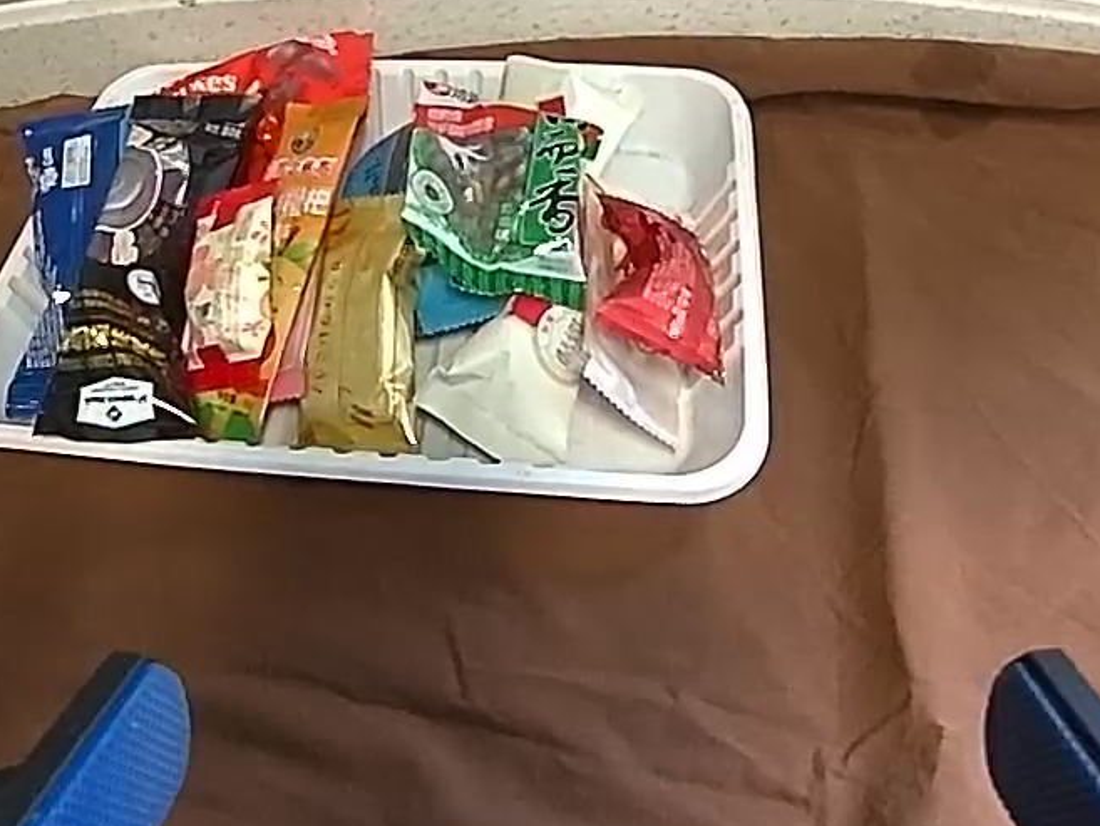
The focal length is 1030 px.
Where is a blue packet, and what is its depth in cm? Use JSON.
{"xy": [72, 151], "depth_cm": 35.1}
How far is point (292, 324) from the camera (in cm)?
32.5
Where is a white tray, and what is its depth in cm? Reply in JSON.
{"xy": [695, 129], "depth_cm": 40.4}
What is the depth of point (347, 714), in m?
0.28
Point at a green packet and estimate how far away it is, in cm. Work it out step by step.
Position in the image: (491, 190)
Edge pixels: (404, 203), (578, 207)
Size in the image = √((578 − 404)² + (207 − 203)²) = 174 px
Real size ≈ 5.6 cm
Depth = focal length × real size ÷ size in the image = 1030 × 5.6 ÷ 174 = 33.1 cm
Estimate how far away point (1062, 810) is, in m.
0.08
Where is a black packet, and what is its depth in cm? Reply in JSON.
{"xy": [119, 386], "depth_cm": 30.2}
